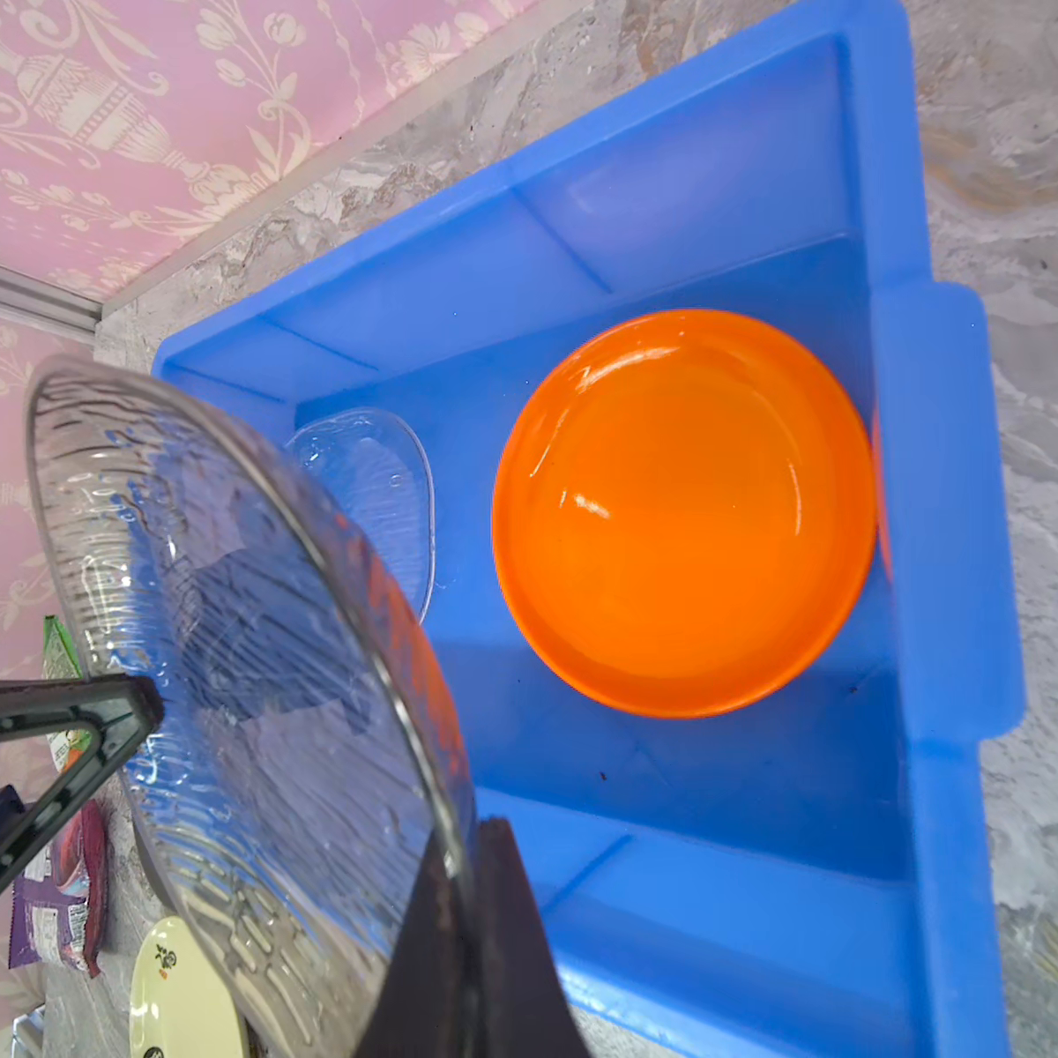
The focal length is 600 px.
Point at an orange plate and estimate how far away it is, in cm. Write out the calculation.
Position in the image: (685, 504)
Opposite edges: (684, 311), (684, 717)
Span in pixels = 717 - 311 = 406 px
Physical span ≈ 14.6 cm
Distance from the camera = focal length * physical span / span in pixels = 600 * 14.6 / 406 = 21.6 cm
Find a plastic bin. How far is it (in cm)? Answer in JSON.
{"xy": [756, 853], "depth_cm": 21.8}
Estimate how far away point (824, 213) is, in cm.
21.0
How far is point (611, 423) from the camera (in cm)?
25.9
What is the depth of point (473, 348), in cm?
32.1
